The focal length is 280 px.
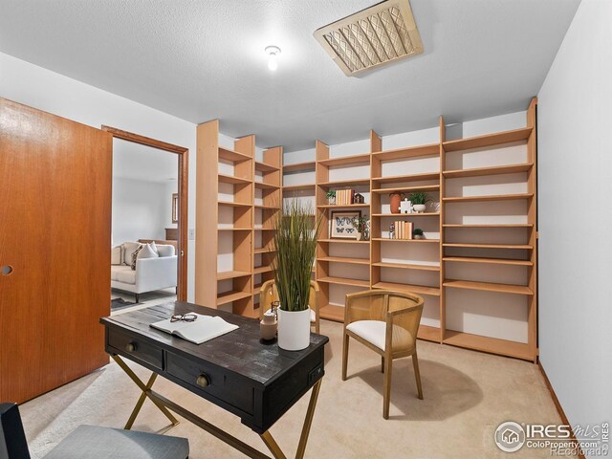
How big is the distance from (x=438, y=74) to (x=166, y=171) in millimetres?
5212

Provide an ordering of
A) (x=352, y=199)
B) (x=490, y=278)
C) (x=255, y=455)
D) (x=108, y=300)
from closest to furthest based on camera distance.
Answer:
1. (x=255, y=455)
2. (x=108, y=300)
3. (x=490, y=278)
4. (x=352, y=199)

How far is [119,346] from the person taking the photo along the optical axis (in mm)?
1516

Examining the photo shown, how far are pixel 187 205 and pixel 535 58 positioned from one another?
11.3 feet

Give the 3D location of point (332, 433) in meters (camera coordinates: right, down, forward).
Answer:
(0.16, 1.26, 1.74)

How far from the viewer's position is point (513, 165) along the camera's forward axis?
2729mm

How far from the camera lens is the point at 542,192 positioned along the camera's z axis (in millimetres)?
2404

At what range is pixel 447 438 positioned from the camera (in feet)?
5.57

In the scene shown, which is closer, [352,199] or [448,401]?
[448,401]

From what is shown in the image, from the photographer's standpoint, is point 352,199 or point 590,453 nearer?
point 590,453

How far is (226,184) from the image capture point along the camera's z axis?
12.5ft

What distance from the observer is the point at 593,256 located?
4.65ft

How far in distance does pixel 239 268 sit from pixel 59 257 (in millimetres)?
1955

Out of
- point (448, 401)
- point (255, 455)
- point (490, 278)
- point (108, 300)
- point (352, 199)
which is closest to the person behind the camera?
point (255, 455)

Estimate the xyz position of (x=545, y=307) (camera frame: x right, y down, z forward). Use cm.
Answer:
(199, 65, 233)

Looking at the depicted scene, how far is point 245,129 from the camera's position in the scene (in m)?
3.60

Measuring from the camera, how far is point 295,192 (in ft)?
14.1

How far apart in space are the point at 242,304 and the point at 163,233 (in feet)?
12.3

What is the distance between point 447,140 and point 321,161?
1574 millimetres

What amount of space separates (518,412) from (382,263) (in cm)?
187

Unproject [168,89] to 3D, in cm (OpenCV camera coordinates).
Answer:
(-125, -128, 256)

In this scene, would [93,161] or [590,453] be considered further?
[93,161]

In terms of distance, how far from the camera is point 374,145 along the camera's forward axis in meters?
3.57
